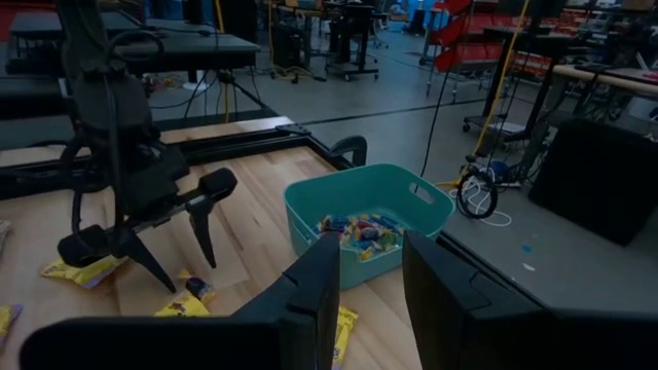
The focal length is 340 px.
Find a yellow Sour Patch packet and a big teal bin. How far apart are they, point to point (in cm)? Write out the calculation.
Yellow Sour Patch packet: pixel (87, 275), depth ≈ 36.4 cm
Big teal bin: pixel (371, 189), depth ≈ 52.2 cm
Difference across the image ≈ 34.4 cm
Depth difference = 52.2 - 36.4 = 15.8 cm
Total distance = √(difference across the image² + depth difference²) = √(34.4² + 15.8²) = 37.9 cm
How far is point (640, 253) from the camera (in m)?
1.885
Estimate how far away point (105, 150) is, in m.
0.324
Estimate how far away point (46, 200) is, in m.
0.491
